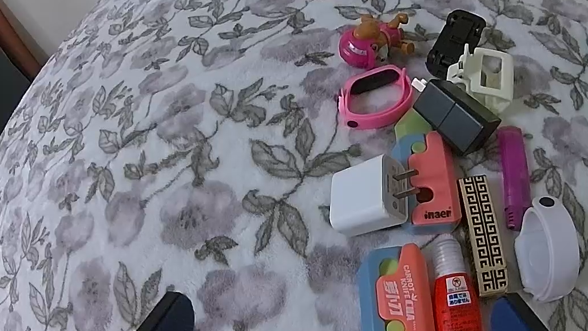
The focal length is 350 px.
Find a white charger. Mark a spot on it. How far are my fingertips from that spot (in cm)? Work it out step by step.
Where the fingertips would meet: pixel (340, 286), depth ≈ 13.1 cm
White charger: pixel (365, 197), depth ≈ 20.8 cm
Forward = object depth - fingertip depth = 20.8 - 13.1 = 7.7 cm
Right of the fingertips ≈ 1.5 cm
Down from the fingertips ≈ -3.3 cm
Distance = √(forward² + right² + down²) = √(7.7² + 1.5² + (-3.3)²) = 8.5 cm
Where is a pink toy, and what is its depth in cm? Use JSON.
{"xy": [371, 45], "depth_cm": 26.8}
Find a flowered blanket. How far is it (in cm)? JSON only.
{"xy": [171, 157], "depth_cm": 29.5}
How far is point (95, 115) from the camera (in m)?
0.355
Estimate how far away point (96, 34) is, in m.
0.471
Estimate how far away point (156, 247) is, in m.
0.256
